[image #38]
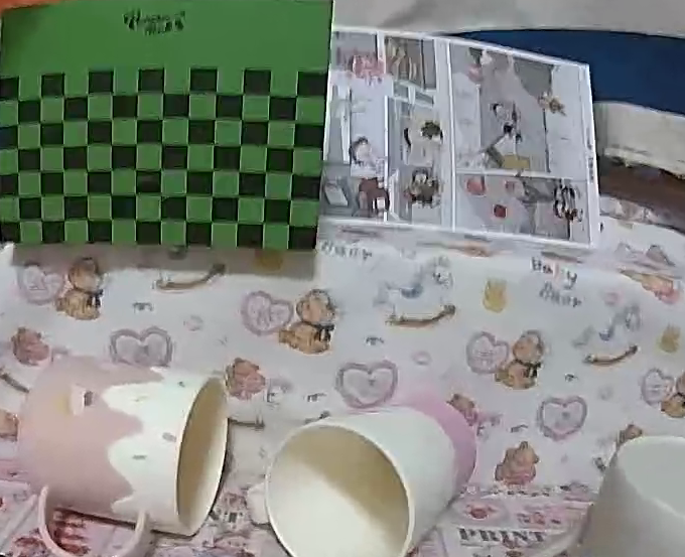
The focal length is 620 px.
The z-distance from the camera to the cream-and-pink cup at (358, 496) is 29.6 cm.
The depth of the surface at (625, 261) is 42.2 cm.
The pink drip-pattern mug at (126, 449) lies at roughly 26.0 cm from the camera.
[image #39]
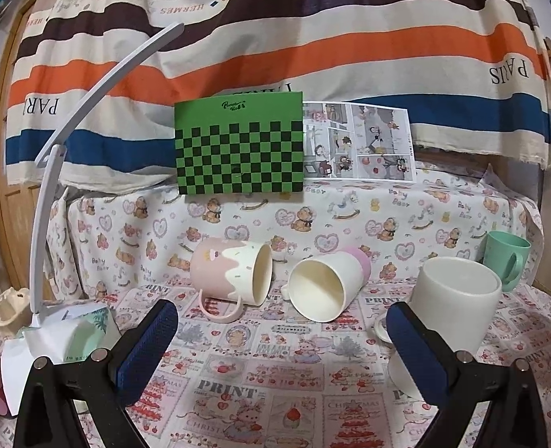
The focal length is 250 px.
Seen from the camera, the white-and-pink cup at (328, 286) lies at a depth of 30.2 cm.
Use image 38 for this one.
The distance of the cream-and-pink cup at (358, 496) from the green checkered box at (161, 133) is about 20.7 cm.
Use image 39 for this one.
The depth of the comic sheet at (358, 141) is 42.0 cm.
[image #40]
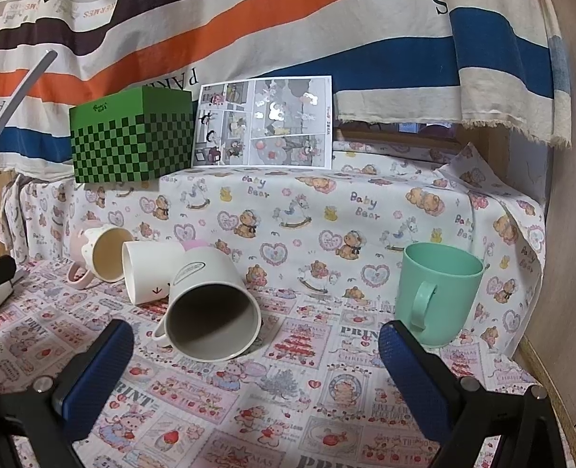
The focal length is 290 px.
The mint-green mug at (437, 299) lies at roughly 23.7 cm from the camera.
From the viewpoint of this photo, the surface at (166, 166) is 39.0 cm away.
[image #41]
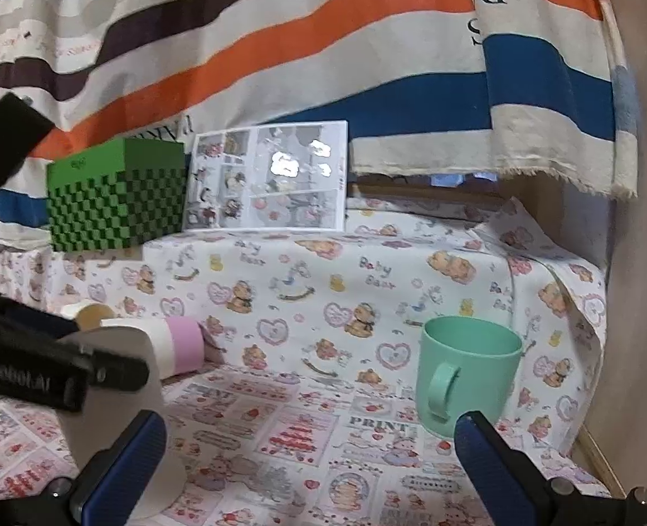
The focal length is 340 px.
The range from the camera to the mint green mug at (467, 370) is 22.7 cm.
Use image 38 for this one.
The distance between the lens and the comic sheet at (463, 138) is 44.8 cm.
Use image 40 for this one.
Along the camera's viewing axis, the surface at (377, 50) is 31.0 cm out.
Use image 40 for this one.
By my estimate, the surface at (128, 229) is 41.2 cm from the camera.
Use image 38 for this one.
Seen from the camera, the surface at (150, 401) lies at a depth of 27.2 cm.
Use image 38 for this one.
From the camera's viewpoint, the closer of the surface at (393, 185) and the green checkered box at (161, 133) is the green checkered box at (161, 133).
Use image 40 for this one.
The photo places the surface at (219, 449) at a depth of 15.3 cm.
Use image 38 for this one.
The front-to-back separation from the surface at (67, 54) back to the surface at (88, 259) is 4.5 cm.
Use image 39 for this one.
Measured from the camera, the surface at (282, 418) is 15.1 cm away.
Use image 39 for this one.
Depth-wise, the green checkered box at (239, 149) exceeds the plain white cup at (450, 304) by 17.6 cm.
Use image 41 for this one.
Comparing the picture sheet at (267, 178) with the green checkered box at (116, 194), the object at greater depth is the picture sheet.
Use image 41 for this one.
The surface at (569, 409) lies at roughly 29.0 cm from the camera.
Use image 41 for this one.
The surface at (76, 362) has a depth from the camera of 9.6 cm.
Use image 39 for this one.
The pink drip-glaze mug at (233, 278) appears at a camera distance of 28.3 cm.
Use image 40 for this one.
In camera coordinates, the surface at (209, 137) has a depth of 44.6 cm.
